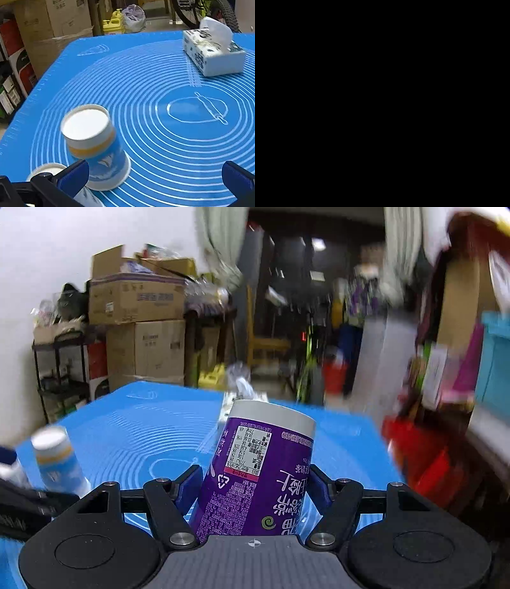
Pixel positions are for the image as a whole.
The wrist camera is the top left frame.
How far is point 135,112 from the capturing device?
327mm

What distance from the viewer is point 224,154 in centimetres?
24.0

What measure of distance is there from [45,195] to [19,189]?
0.074 ft

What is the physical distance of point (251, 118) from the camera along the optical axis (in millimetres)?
279

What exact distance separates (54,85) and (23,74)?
0.827m

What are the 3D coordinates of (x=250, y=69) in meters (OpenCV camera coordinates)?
(0.253, -0.074, 0.378)

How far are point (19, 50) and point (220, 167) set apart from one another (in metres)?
1.161

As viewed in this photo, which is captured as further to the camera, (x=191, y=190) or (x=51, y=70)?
(x=51, y=70)

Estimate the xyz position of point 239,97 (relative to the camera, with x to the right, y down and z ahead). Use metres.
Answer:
(0.188, -0.011, 0.317)

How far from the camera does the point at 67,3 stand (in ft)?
3.244

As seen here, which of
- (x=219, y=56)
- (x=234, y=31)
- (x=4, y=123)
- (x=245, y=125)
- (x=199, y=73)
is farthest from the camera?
(x=4, y=123)

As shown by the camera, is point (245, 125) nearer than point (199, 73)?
Yes

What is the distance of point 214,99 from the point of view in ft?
1.064

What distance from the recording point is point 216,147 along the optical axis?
25.0 cm

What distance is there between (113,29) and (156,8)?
3.923 feet

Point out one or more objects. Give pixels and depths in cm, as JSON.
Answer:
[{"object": "blue-and-white paper cup", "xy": [96, 145], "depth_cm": 19.3}, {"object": "tissue box", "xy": [212, 52], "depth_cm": 34.7}, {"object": "blue mat", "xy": [178, 125], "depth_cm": 29.3}]

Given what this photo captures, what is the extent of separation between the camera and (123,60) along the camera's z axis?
1.554ft

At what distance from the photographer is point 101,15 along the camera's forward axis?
5.007 ft
